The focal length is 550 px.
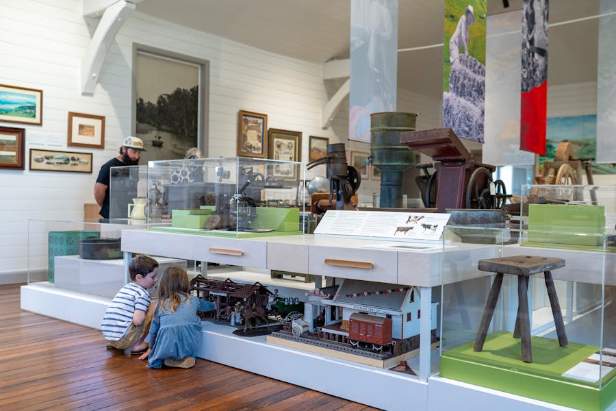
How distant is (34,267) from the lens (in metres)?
5.47

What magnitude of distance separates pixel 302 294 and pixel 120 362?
1393 millimetres

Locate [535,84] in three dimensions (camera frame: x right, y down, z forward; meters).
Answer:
(3.04, -1.61, 7.34)

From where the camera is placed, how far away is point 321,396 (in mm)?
3148

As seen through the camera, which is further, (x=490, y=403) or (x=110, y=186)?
(x=110, y=186)

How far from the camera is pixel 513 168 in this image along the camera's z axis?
1474 centimetres

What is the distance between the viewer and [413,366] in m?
3.05

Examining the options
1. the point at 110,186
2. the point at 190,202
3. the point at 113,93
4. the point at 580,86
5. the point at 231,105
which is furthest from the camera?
the point at 580,86

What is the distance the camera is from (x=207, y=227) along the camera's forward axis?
13.8 feet

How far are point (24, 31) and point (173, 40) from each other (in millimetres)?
2362

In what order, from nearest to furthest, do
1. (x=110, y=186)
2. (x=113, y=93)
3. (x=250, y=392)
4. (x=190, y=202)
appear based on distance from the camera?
(x=250, y=392) < (x=190, y=202) < (x=110, y=186) < (x=113, y=93)

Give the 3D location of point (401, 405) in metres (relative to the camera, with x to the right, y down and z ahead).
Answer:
(0.48, 1.04, 2.85)

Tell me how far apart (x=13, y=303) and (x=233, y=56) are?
591cm

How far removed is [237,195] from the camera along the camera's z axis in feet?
13.3

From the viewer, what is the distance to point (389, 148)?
4285mm

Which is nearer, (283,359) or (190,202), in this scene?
(283,359)

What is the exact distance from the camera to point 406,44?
1155 centimetres

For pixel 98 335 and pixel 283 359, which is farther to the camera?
pixel 98 335

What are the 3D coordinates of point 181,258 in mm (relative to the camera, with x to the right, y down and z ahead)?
(-964, 405, 4195)

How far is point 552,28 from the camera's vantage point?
1107cm

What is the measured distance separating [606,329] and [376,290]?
1339 mm

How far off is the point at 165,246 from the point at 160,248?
7 centimetres

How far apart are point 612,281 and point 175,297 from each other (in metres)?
2.61
